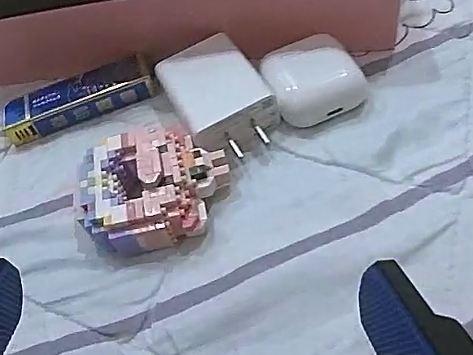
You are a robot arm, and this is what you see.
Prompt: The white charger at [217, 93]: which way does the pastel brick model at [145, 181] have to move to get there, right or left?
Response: right

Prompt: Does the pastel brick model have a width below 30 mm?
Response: no

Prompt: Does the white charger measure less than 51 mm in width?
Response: yes

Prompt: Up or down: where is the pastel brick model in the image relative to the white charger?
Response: down

